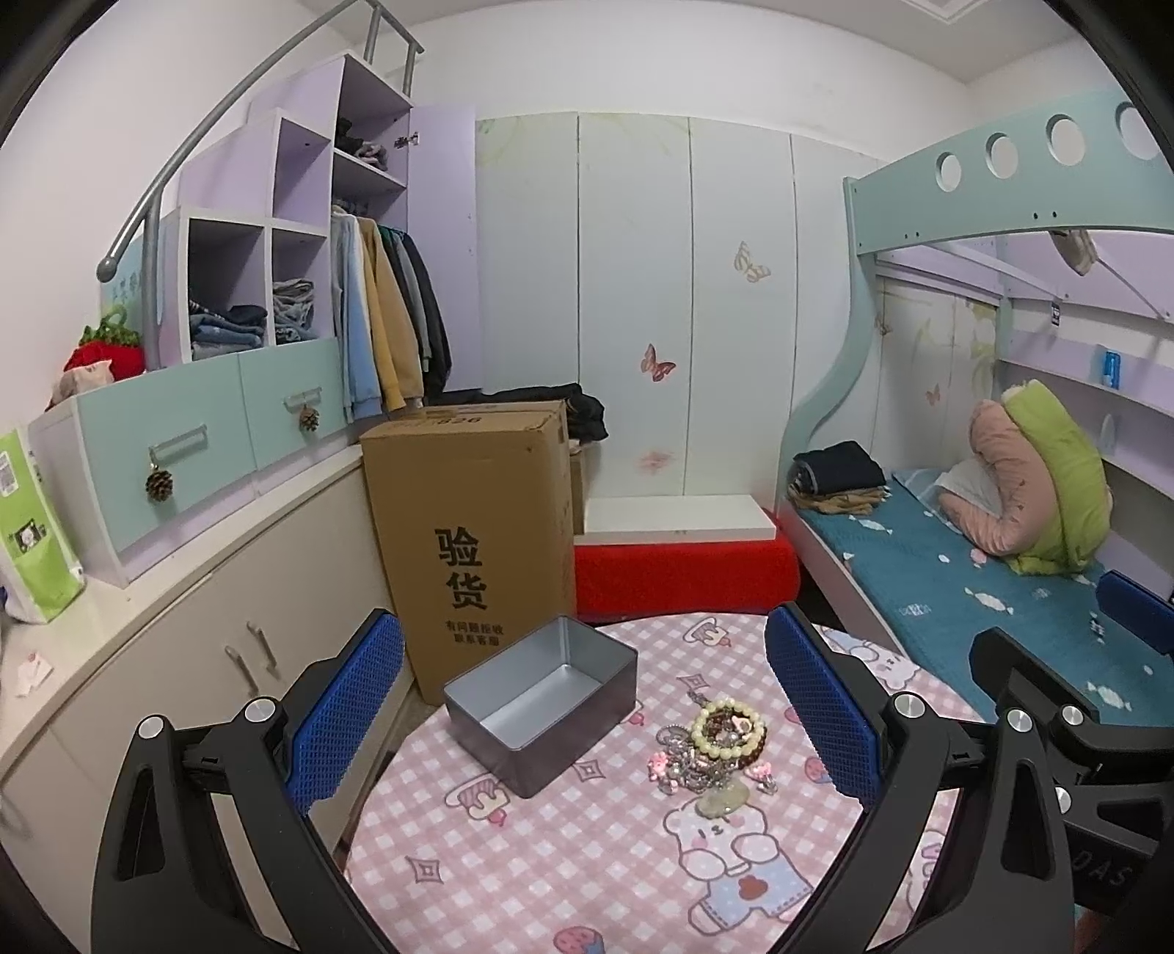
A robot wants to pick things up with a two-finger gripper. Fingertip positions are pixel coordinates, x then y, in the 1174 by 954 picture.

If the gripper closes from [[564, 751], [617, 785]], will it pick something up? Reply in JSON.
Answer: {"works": false, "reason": "finger_hits_object"}

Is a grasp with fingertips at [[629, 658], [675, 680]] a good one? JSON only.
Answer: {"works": false, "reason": "slips"}

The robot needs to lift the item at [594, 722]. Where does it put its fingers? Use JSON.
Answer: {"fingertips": [[555, 714], [602, 746]]}

